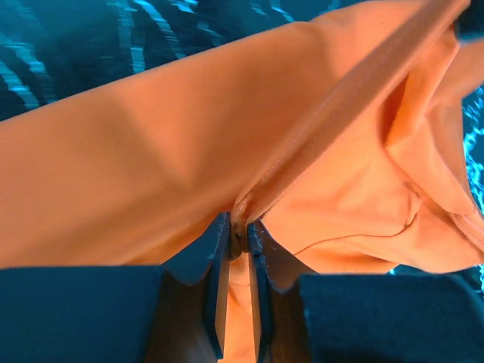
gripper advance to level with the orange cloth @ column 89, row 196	1.0 centimeters
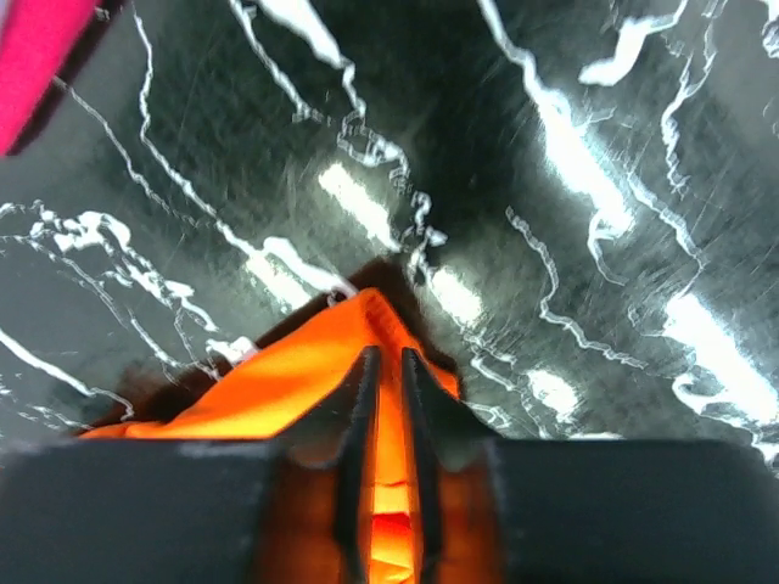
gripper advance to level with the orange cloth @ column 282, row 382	0.7 centimeters
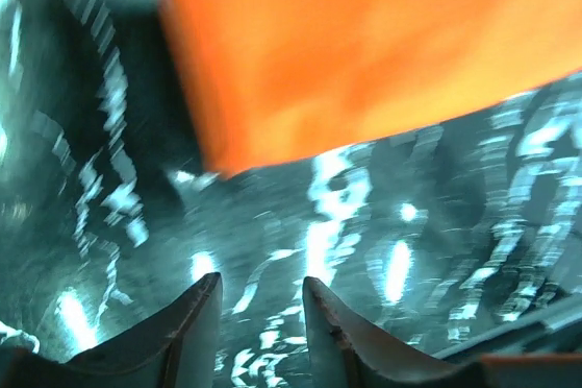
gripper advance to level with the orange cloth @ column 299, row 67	3.3 centimeters
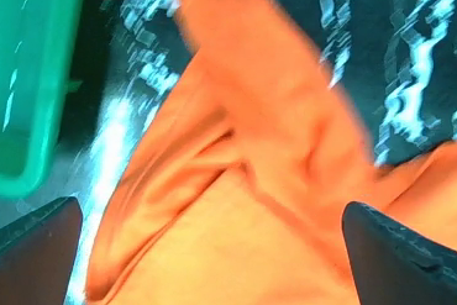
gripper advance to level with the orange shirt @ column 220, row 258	7.2 centimeters
